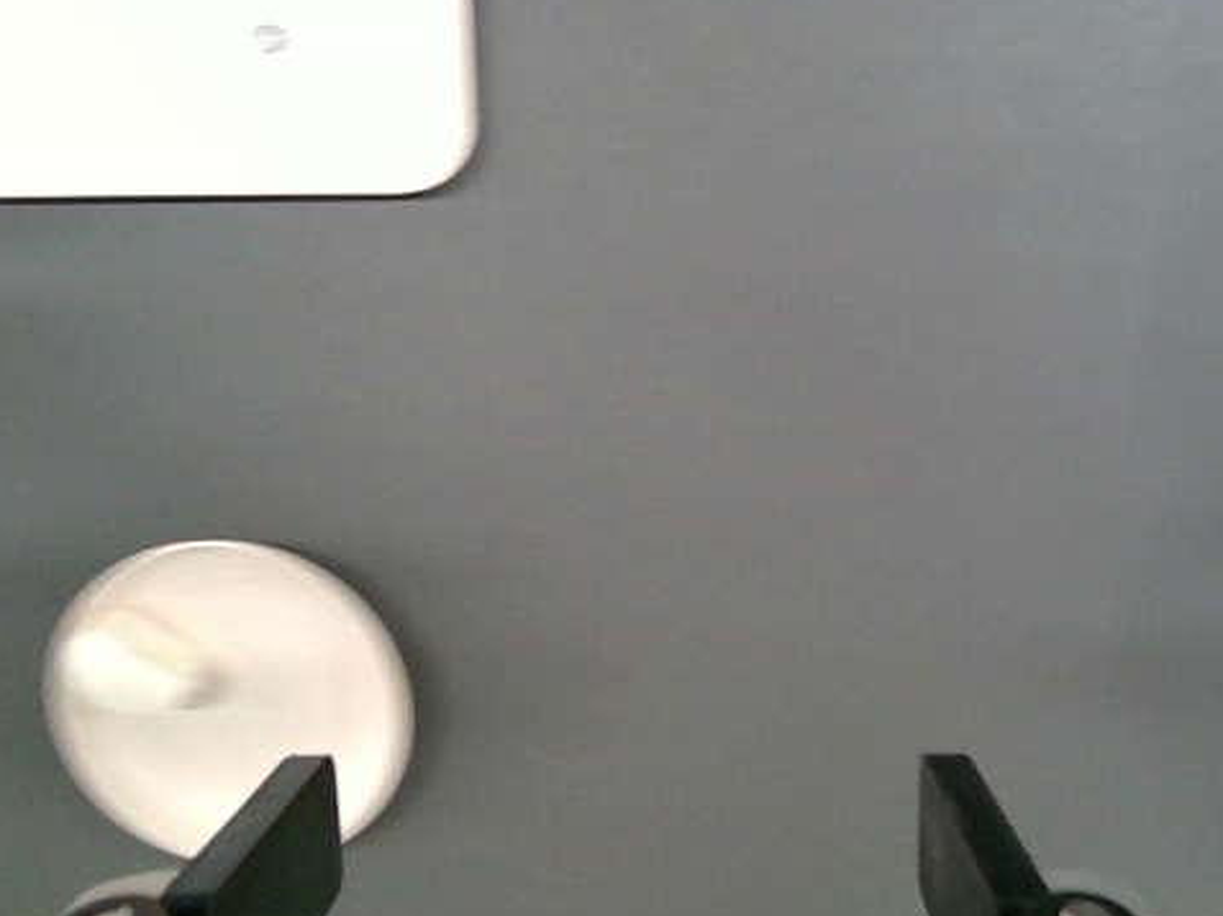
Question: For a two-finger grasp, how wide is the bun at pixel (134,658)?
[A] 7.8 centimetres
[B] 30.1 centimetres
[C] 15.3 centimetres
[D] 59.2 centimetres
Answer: A

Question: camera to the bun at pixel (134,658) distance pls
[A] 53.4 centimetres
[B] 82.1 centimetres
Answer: A

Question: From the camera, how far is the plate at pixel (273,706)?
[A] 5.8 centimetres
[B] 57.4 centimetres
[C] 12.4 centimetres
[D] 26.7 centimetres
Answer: B

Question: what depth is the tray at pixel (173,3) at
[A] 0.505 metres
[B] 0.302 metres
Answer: A

